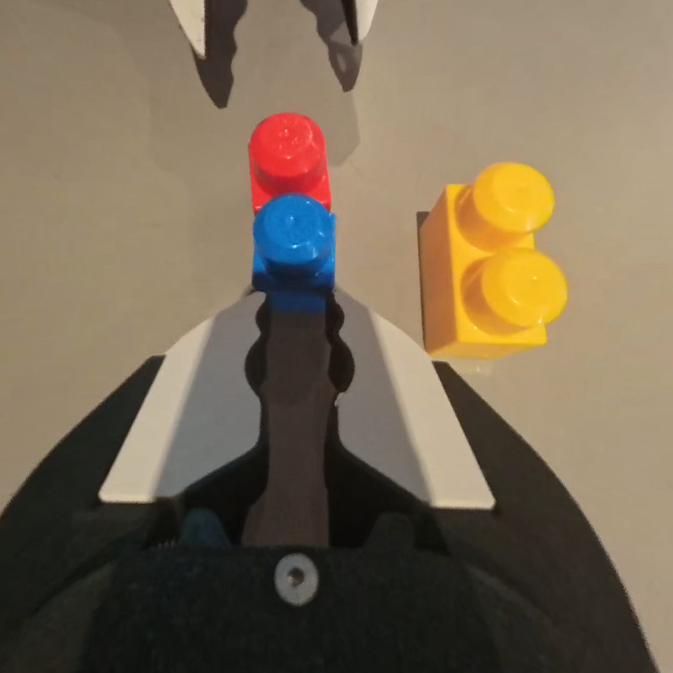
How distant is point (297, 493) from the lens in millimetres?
158

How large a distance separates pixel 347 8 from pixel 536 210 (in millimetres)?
121

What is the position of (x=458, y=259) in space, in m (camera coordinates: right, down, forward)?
(0.045, -0.029, 0.143)

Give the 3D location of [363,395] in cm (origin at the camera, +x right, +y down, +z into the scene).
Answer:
(0.6, 1.3, 8.6)

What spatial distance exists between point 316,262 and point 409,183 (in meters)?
0.093

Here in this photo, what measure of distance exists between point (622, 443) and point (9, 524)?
0.688ft

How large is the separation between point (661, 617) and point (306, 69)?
0.972 feet

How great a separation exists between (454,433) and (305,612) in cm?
4.5

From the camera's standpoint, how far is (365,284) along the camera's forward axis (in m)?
0.178

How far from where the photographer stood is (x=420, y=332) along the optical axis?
176mm

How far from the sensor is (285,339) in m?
0.170

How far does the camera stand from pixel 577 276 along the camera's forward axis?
7.37 inches

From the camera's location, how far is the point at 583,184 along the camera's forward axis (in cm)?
19.7

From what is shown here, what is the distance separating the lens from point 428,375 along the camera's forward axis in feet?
0.304

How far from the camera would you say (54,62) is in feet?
0.618

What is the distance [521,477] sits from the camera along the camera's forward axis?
0.072 m

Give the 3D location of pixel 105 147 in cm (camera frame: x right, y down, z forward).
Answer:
(-12.4, -10.2, 18.1)

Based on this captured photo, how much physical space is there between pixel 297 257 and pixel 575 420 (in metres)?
0.141
